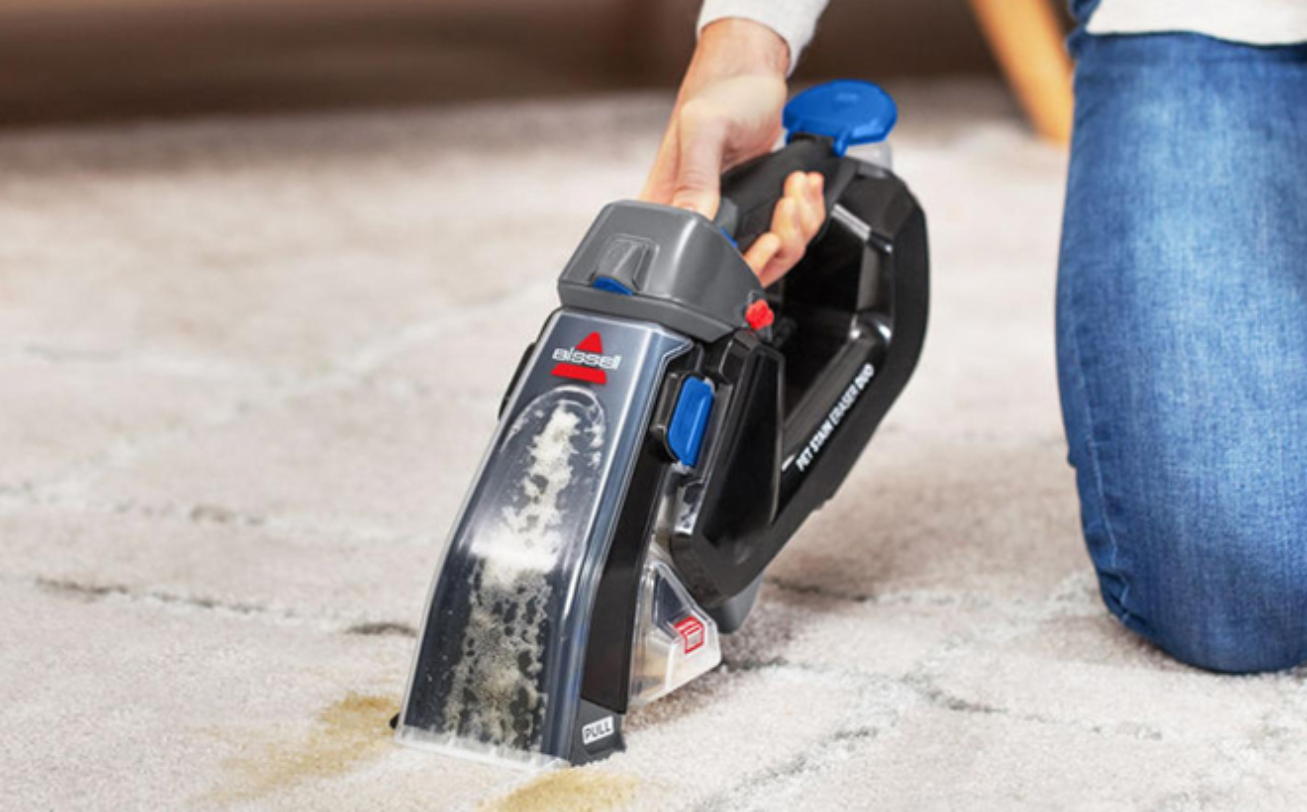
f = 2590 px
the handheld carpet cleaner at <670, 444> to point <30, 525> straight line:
0.50 m
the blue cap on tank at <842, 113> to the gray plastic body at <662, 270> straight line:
0.21 m
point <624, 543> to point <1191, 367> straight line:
0.34 m
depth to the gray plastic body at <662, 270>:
1.19 m
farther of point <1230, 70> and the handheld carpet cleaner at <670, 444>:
Point <1230, 70>
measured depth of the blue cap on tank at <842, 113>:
1.35 m
